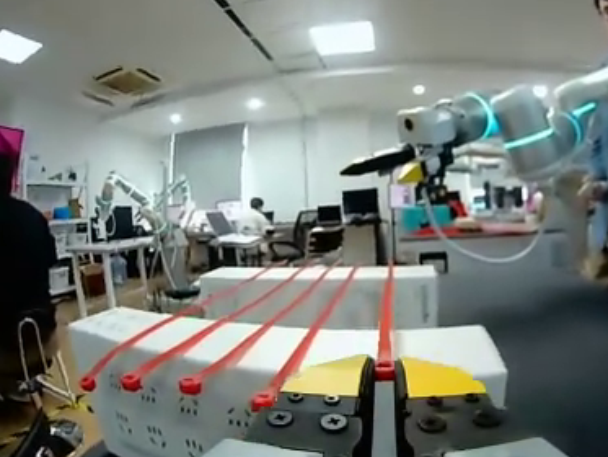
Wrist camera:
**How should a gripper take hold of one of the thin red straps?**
Gently, by its thicker end

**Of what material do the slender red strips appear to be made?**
Flexible plastic

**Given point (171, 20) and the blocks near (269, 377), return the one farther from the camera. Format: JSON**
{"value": "point (171, 20)"}

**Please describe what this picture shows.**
A gripper with black and yellow fingers holds one of several red straps laid across white boxes in a laboratory or office, with robot arms, desks and a seated person in the background.

